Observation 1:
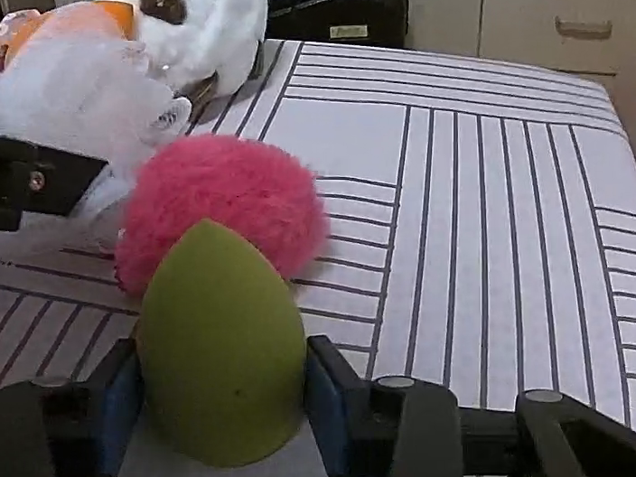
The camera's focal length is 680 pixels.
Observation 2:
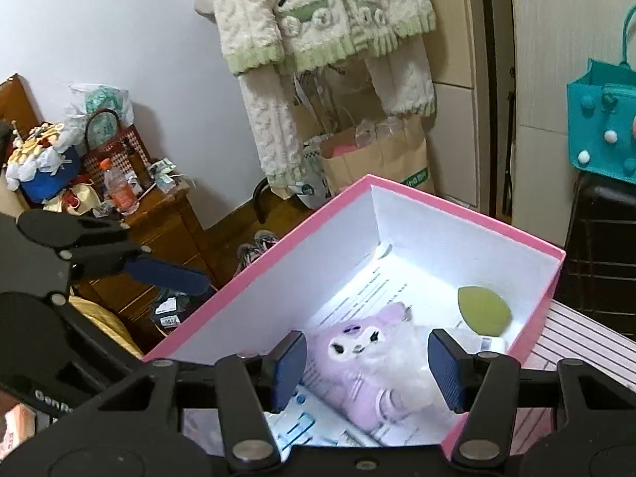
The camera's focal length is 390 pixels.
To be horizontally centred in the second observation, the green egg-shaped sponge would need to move left.
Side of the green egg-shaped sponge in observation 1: left.
